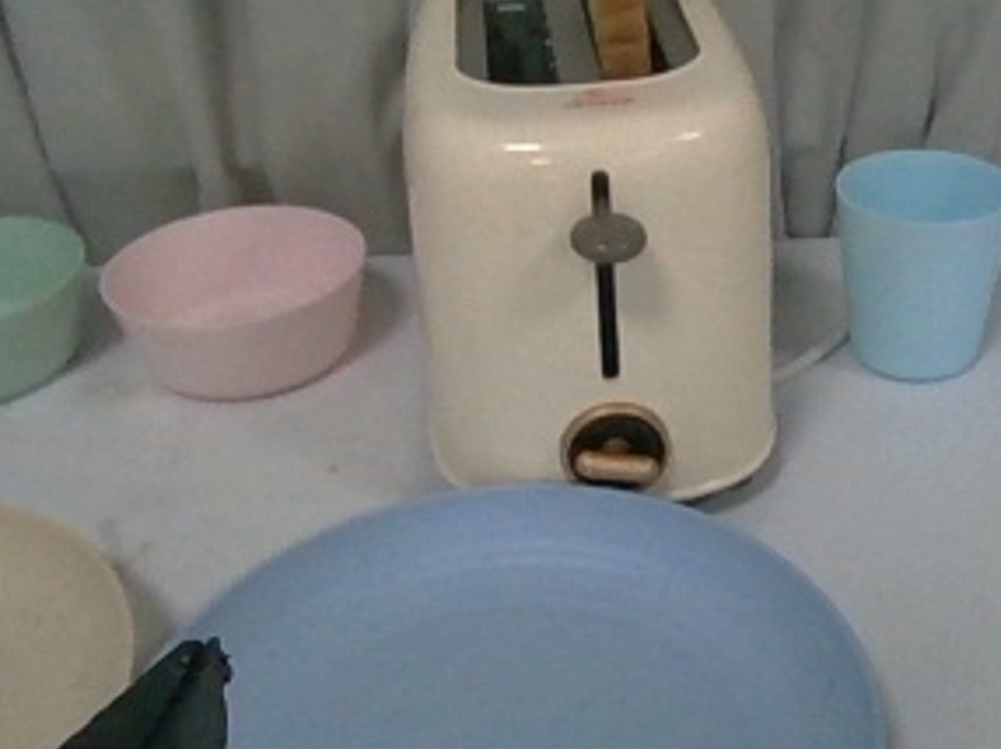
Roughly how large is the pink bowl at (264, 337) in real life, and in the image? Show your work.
True size ~ 11.4 cm
Edge pixels: (106, 302), (358, 302)
Size in the image = 358 - 106 = 252 px
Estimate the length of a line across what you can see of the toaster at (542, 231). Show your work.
True size ~ 12.4 cm
Edge pixels: (414, 236), (767, 223)
Size in the image = sqrt((767 - 414)**2 + (236 - 223)**2) = 353 px
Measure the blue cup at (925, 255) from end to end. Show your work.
True size ~ 10.5 cm
Edge pixels: (925, 152), (925, 379)
Size in the image = 379 - 152 = 227 px
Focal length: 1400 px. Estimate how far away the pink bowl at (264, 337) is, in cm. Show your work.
Distance = focal length * true size / size in the image = 1400 * 11.4 / 252 = 63.3 cm
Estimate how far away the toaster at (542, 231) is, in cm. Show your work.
Distance = focal length * true size / size in the image = 1400 * 12.4 / 353 = 49.2 cm
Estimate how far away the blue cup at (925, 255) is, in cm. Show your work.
Distance = focal length * true size / size in the image = 1400 * 10.5 / 227 = 64.8 cm
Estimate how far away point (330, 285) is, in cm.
61.1
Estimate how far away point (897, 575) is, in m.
0.506
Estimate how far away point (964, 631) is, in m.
0.479
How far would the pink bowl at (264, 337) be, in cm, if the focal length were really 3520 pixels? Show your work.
Distance = focal length * true size / size in the image = 3520 * 11.4 / 252 = 159.2 cm
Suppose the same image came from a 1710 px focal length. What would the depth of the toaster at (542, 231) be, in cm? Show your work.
Distance = focal length * true size / size in the image = 1710 * 12.4 / 353 = 60.1 cm
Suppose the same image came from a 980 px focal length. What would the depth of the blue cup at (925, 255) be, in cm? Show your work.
Distance = focal length * true size / size in the image = 980 * 10.5 / 227 = 45.3 cm
